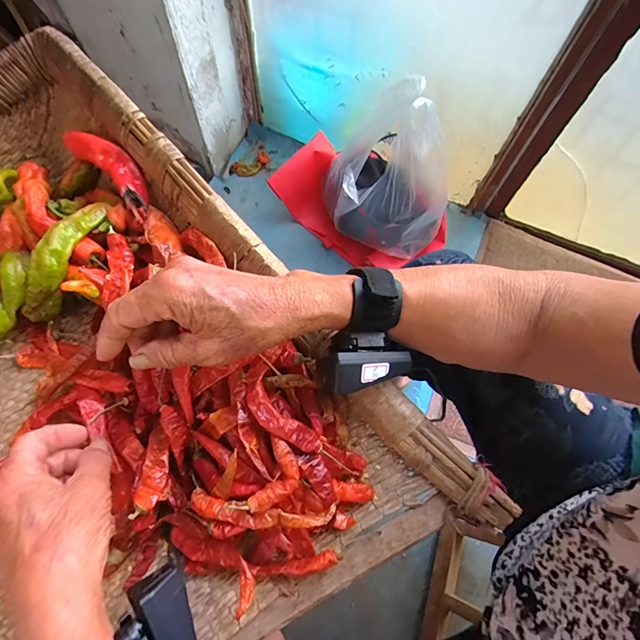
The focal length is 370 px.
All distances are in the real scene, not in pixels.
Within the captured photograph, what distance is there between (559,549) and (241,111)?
1.108m

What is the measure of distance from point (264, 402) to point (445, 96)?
0.896 meters

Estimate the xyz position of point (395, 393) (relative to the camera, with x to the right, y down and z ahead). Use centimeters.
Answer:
(6.2, 6.0, 30.8)

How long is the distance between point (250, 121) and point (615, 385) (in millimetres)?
1074

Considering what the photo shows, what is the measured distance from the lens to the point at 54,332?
38.8cm

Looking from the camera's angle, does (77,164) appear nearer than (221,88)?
Yes

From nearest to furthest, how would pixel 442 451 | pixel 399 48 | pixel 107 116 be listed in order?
pixel 442 451, pixel 107 116, pixel 399 48

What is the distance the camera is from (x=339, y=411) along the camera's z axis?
1.030 feet

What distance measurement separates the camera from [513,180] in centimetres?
83.0

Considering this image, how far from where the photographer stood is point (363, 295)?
252 mm

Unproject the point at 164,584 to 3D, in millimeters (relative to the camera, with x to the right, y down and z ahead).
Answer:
(-99, 169, 239)

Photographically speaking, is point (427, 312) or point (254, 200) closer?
point (427, 312)

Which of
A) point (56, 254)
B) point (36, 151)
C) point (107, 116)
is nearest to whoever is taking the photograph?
point (56, 254)

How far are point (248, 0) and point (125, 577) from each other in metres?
1.026

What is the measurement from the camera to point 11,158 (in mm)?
464

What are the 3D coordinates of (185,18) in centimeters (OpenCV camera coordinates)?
(-25.2, -56.4, 69.8)

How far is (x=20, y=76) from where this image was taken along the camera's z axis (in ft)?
1.357

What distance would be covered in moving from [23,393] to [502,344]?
0.439m

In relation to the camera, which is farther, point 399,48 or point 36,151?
point 399,48

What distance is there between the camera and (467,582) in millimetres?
628

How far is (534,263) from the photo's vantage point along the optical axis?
881 millimetres

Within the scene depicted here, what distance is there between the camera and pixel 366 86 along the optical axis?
853mm
